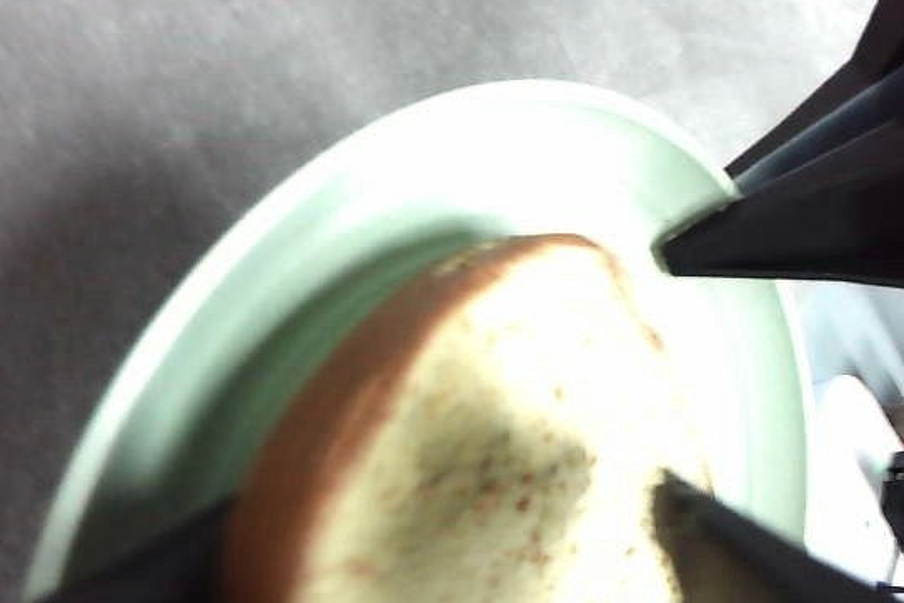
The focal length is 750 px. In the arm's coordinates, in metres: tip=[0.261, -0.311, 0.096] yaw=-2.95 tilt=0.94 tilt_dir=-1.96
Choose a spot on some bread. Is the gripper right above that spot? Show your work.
Bread: pixel (447, 565)
Where the gripper would land: (468, 493)
Error right in the picture ≈ -0.018 m
Error up in the picture ≈ -0.014 m
Picture right, in the arm's axes = (cos(yaw), sin(yaw)) = (cos(-2.95), sin(-2.95)) = (-0.982, -0.190)
Picture up, in the arm's axes = (-sin(yaw), cos(yaw)) = (0.190, -0.982)
Move = error right × picture right + error up × picture up = -0.018 × (-0.982, -0.190) + (-0.014) × (0.190, -0.982) = (0.015, 0.017) m
Goal = tip + move = (0.261, -0.311) + (0.015, 0.017) = (0.276, -0.294) m
Distance to move = √(0.015² + 0.017²) = 0.023 m
Lined up (within 0.02 m)? 0.023 ≥ 0.02, so no
